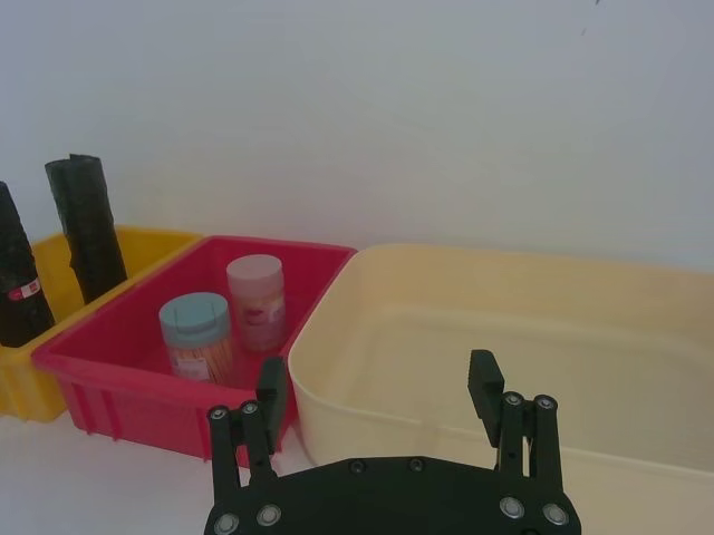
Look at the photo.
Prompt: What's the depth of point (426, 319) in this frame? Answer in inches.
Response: ~18.1 inches

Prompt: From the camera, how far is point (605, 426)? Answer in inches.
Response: ~13.4 inches

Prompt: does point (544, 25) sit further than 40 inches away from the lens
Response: No

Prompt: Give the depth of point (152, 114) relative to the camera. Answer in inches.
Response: ~20.8 inches

